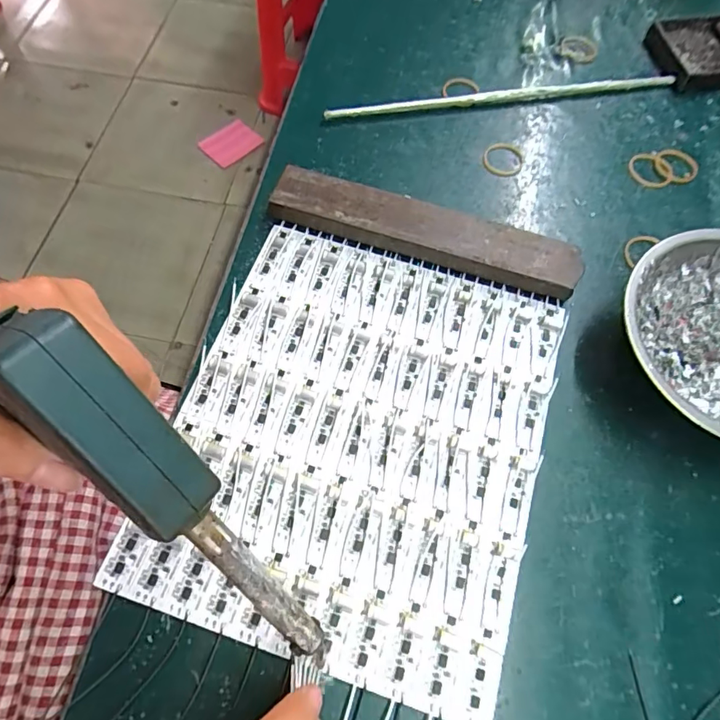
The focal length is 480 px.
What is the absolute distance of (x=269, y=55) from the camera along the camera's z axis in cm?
126.4

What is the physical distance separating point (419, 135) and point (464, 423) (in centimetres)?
22.0

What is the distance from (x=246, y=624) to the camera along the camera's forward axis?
0.229m

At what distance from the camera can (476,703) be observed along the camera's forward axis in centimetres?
21.9

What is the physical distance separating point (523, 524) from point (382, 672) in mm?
99

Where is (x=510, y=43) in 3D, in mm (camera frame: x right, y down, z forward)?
(123, -258, 390)

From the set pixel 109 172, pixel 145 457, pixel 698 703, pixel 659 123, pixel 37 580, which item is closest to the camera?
pixel 145 457

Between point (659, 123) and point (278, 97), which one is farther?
point (278, 97)

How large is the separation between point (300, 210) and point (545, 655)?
0.929ft

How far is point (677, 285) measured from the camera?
294 millimetres

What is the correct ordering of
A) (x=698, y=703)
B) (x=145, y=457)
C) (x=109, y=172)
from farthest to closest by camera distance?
(x=109, y=172), (x=698, y=703), (x=145, y=457)

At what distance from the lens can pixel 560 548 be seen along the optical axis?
9.70 inches

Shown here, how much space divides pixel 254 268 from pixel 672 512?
0.279 meters

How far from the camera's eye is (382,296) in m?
0.303

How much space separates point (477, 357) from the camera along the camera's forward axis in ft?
0.937

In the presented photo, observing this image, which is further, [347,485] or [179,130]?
[179,130]

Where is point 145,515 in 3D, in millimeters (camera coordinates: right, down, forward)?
(-69, 50, 155)

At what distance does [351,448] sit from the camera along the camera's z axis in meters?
0.264

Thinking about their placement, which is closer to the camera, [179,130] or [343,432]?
[343,432]

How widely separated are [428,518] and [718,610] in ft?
0.485

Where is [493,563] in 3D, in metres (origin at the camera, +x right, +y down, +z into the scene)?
(0.068, 0.103, 0.242)

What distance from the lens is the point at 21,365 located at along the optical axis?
136mm

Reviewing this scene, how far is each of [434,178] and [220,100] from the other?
120.5 centimetres
